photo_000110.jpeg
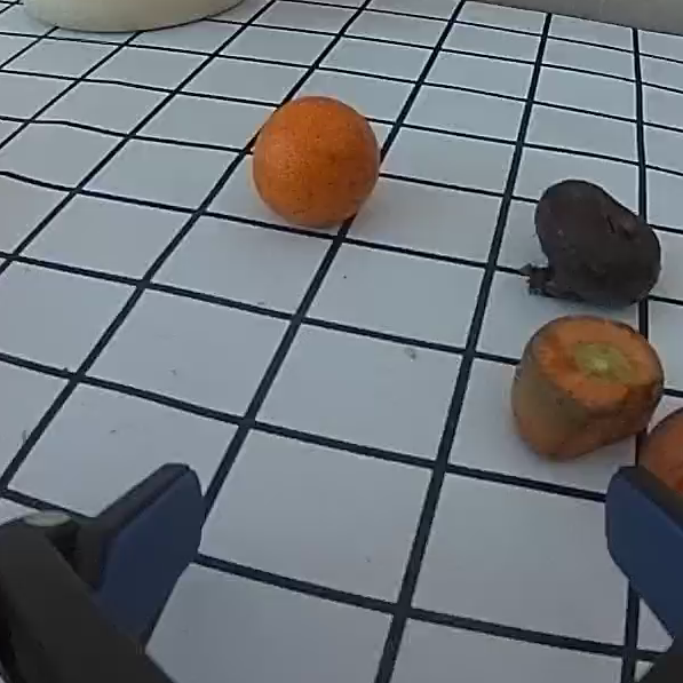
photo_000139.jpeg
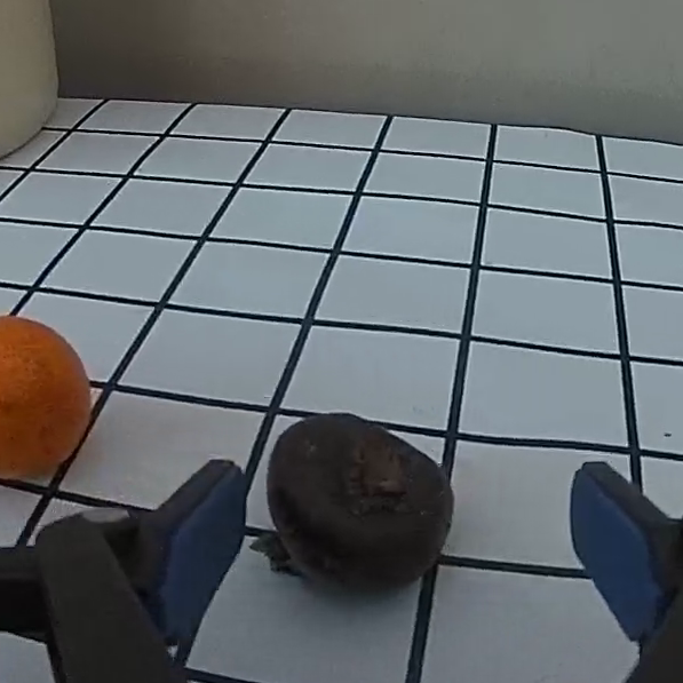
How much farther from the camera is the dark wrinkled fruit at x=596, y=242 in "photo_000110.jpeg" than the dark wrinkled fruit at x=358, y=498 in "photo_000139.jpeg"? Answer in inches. 2.6
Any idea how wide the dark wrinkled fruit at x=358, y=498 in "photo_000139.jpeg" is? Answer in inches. 1.6
